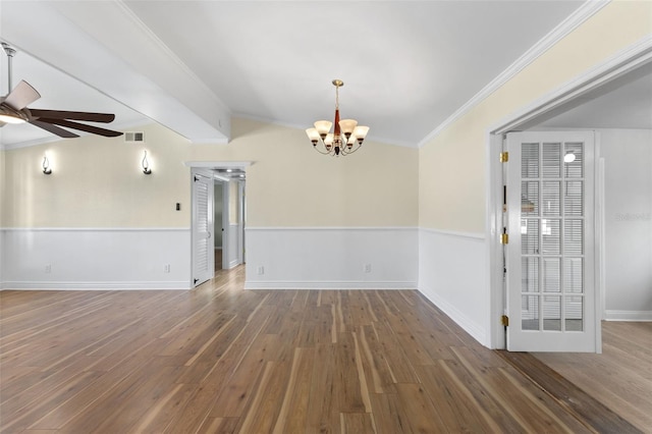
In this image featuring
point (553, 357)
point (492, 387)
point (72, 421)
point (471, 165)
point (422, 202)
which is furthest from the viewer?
point (422, 202)

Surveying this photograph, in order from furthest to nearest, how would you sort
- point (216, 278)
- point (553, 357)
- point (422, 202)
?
point (216, 278), point (422, 202), point (553, 357)

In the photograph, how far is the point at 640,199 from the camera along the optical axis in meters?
4.07

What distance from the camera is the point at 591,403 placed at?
86.1 inches

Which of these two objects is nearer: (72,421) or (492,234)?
(72,421)

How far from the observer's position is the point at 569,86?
2.12 m

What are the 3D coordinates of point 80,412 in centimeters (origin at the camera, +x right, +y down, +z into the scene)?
(-165, 132, 212)

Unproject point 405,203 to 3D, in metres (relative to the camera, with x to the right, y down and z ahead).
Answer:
(1.45, -0.25, 5.67)

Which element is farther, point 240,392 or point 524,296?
point 524,296

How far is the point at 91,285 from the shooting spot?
222 inches

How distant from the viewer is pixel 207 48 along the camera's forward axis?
10.3 ft

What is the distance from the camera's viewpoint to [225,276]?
6.77m

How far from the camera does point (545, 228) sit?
3014 millimetres

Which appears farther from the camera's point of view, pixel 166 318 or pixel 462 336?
pixel 166 318

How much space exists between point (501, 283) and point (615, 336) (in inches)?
64.4

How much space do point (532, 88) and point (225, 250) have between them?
22.4 feet

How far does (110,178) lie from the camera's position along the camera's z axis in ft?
18.6

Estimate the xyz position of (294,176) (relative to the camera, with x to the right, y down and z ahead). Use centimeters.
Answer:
(-56, -72, 562)

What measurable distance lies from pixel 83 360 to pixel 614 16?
4742 millimetres

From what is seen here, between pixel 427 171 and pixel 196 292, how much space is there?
4426mm

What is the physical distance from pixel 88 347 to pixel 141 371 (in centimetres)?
95

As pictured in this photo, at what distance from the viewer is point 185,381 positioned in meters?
2.49

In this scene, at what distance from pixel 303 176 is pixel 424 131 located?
2164 mm
